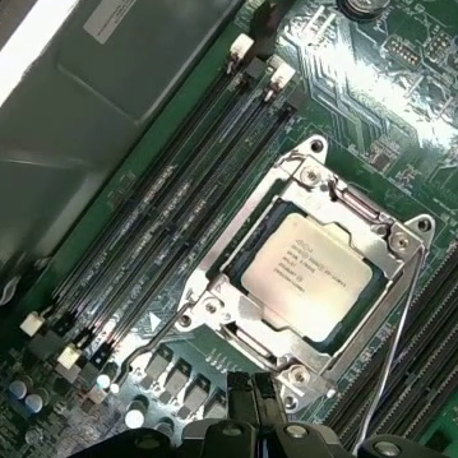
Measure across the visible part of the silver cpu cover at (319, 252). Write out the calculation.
Real size ≈ 8.2 cm
Edges: (246, 354), (363, 194)
Apparent size = √((363 − 246)² + (354 − 194)²) = 198 px
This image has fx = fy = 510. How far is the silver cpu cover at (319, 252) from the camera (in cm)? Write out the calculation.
Depth = focal length × real size ÷ apparent size = 510 × 8.2 ÷ 198 = 21.1 cm
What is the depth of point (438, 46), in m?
0.216
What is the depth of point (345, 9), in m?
0.219
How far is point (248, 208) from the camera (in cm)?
21.7
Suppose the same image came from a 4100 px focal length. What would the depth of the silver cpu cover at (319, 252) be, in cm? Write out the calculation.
Depth = focal length × real size ÷ apparent size = 4100 × 8.2 ÷ 198 = 169.8 cm
